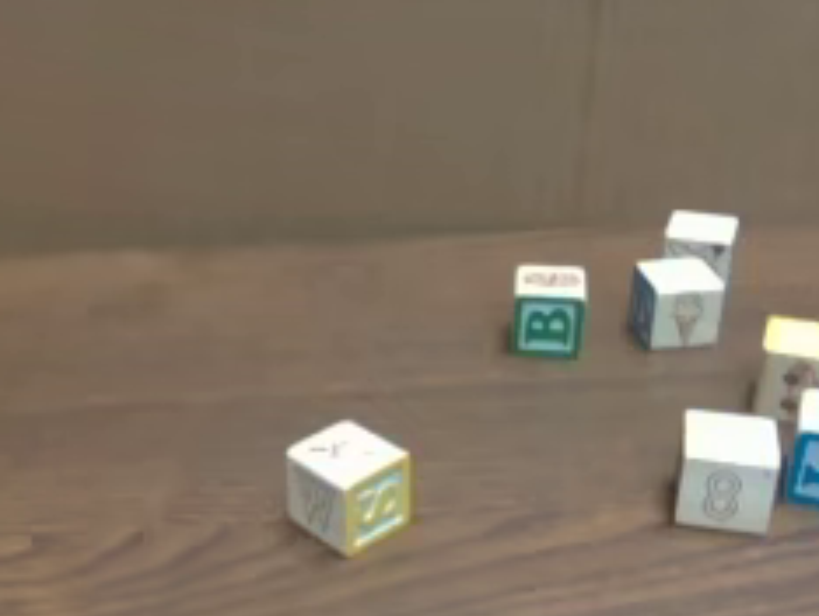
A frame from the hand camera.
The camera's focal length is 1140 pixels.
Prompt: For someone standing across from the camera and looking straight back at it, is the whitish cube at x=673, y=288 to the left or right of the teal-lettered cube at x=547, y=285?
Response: left

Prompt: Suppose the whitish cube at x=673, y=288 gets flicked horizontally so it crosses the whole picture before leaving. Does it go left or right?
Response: left

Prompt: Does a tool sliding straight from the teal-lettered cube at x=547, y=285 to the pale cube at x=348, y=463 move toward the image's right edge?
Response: no

